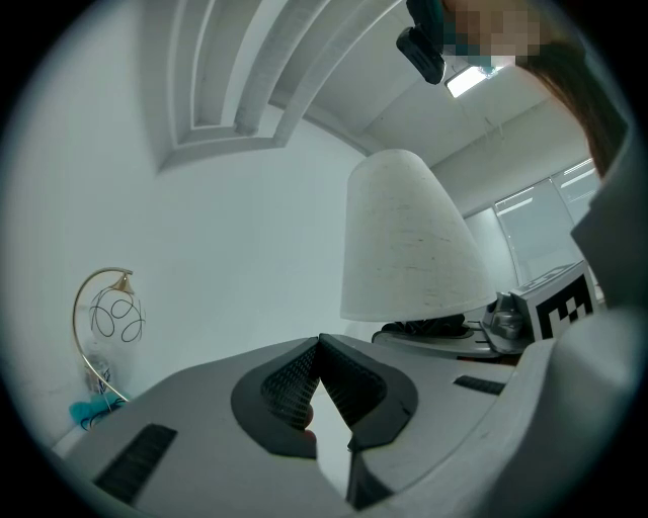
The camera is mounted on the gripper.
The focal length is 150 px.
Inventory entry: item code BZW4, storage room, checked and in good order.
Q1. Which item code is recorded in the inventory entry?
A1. BZW4

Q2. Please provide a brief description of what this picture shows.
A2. A wide-angle view past a gripper with dark, textured fingers shows a large white conical shade, a curved gold-coloured stand against a pale wall, and part of a person whose face is pixelated.

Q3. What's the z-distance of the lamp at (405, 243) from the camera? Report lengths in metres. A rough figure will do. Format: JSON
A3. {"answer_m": 0.10}

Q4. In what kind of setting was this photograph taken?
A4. It was taken indoors, in a room with pale walls and a white ceiling.

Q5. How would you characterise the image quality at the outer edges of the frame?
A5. Distorted, with dark corners

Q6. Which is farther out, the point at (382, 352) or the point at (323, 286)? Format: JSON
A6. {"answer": "point at (323, 286)"}

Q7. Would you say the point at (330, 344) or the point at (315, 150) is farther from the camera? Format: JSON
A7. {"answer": "point at (315, 150)"}

